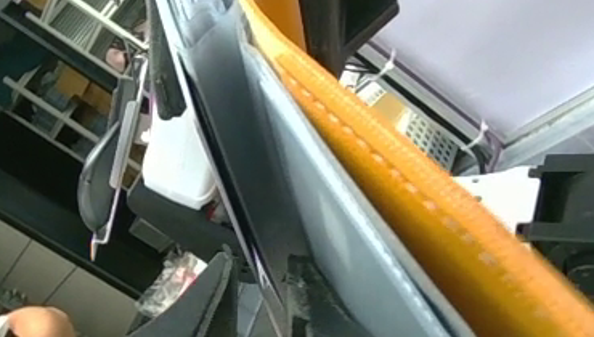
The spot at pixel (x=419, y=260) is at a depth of 10 centimeters.
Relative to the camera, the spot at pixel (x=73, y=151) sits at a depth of 458 centimeters.
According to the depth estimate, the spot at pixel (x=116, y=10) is 442 centimeters from the camera.
